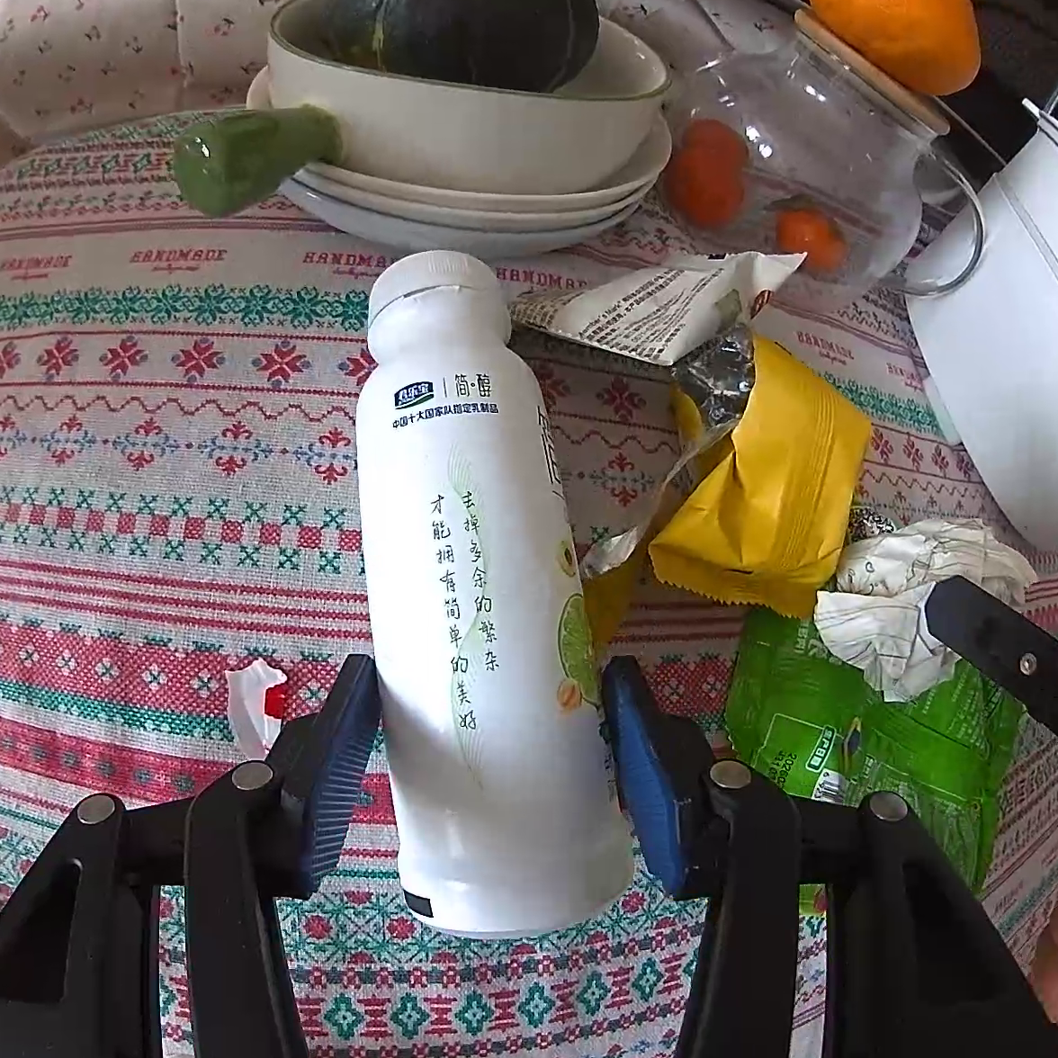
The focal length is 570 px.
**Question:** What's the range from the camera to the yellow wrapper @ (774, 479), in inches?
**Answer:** Approx. 5.6 in.

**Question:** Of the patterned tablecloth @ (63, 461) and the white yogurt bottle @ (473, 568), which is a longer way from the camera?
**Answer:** The patterned tablecloth.

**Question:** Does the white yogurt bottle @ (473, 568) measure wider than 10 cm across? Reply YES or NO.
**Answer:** NO.

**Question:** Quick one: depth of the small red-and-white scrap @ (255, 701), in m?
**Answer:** Approx. 0.133 m.

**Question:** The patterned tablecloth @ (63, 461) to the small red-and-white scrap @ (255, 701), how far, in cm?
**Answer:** Approx. 9.8 cm.

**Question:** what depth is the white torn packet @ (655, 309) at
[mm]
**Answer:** Approx. 153 mm.

